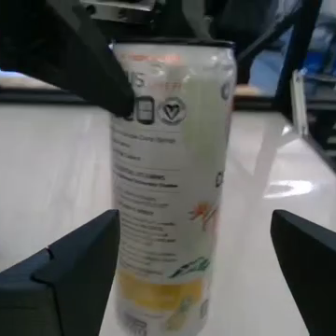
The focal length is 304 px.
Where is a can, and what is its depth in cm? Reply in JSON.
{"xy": [167, 177], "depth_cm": 13.6}
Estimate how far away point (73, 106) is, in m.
0.715
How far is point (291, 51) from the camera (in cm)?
68.6
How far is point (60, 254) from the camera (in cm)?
7.1
